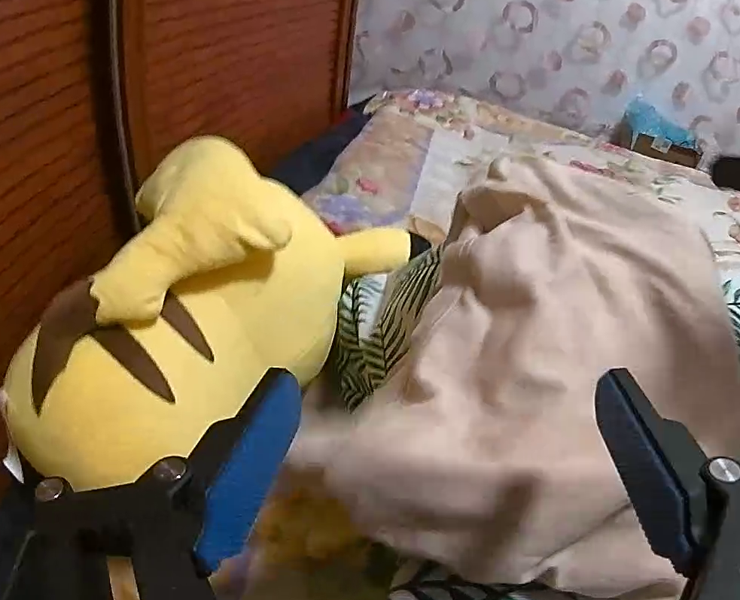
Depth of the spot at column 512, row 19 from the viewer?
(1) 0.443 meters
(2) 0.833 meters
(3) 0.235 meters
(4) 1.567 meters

4

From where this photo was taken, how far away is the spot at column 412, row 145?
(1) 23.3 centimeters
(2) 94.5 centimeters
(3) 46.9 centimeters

2

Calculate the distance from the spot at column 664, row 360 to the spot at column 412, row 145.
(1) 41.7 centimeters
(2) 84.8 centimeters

2

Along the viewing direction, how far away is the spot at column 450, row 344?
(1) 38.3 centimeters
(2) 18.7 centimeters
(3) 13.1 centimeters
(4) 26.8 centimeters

2

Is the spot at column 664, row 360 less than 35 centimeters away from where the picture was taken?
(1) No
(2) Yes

2

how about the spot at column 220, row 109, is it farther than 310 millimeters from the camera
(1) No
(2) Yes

2

